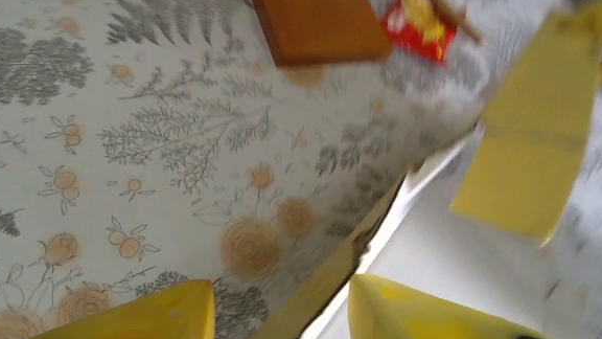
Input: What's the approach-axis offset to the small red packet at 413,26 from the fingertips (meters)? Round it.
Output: The small red packet at 413,26 is 0.36 meters ahead.
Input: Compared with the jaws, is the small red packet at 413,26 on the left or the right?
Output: Going by the photo, right.
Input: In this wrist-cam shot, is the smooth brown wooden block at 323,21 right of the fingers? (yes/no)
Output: yes
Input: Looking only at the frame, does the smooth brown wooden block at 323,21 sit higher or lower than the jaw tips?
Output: In the frame, the smooth brown wooden block at 323,21 appears higher than the jaw tips.
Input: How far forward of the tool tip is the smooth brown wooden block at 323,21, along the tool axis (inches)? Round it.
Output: 13 inches or so.
